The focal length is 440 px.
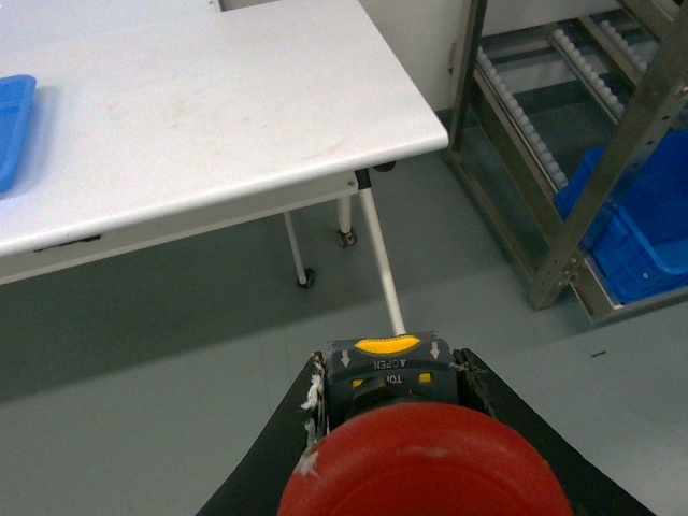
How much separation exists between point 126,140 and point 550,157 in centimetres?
101.2

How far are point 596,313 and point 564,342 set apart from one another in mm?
163

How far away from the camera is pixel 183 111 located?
631mm

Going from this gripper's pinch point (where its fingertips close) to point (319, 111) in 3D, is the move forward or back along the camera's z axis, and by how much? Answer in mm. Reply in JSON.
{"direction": "forward", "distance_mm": 513}

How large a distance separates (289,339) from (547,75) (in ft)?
4.127

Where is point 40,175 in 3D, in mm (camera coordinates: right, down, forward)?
(-414, -126, 570)

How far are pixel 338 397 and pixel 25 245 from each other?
57.7 cm

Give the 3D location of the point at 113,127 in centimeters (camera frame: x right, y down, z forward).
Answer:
(-34.6, -20.7, 62.1)

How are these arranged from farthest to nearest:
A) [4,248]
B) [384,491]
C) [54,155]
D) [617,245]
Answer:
[617,245]
[54,155]
[4,248]
[384,491]

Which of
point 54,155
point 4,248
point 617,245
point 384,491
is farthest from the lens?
point 617,245

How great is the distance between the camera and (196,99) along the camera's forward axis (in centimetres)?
64.5

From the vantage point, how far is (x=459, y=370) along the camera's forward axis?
0.291 ft

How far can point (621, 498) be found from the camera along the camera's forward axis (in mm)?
61

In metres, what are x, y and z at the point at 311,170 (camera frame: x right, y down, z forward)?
(-0.054, -0.126, 0.548)

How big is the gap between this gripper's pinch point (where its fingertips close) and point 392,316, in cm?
96.2

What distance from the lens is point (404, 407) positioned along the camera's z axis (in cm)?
6.8

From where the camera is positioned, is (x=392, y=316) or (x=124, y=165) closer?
(x=124, y=165)

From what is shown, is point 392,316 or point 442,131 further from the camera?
point 392,316

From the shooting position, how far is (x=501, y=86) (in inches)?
50.72

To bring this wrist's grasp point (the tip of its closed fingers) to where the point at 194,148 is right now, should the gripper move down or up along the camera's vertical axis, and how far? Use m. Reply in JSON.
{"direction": "up", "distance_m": 0.187}

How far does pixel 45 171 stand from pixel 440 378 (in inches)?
26.29

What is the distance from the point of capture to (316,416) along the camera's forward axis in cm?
7.5

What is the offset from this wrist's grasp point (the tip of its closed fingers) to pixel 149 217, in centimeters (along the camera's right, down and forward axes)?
(-25.9, -8.8, 43.0)

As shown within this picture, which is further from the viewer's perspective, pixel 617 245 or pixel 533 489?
pixel 617 245

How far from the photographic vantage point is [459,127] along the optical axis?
141.1 centimetres

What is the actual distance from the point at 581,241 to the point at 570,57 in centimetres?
71.9

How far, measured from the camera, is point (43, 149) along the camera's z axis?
1.970ft
